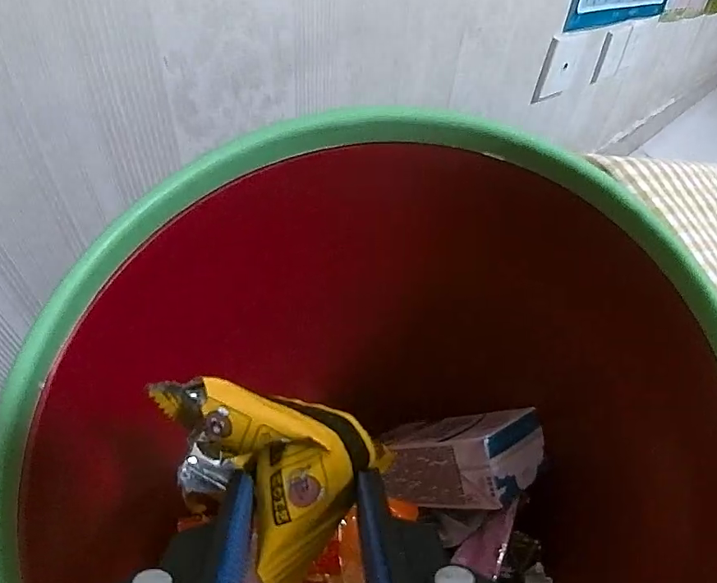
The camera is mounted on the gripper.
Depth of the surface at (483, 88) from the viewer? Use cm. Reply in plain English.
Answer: The camera is separated from the surface at (483, 88) by 45.5 cm.
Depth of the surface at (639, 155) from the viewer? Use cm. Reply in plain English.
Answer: The camera is separated from the surface at (639, 155) by 103.6 cm.
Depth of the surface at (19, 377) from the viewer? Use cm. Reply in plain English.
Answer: The camera is separated from the surface at (19, 377) by 11.5 cm.
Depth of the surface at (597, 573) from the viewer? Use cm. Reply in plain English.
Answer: The camera is separated from the surface at (597, 573) by 18.3 cm.
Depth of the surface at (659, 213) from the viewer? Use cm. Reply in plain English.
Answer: The camera is separated from the surface at (659, 213) by 21.2 cm.
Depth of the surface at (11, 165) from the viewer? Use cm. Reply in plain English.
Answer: The camera is separated from the surface at (11, 165) by 19.7 cm.
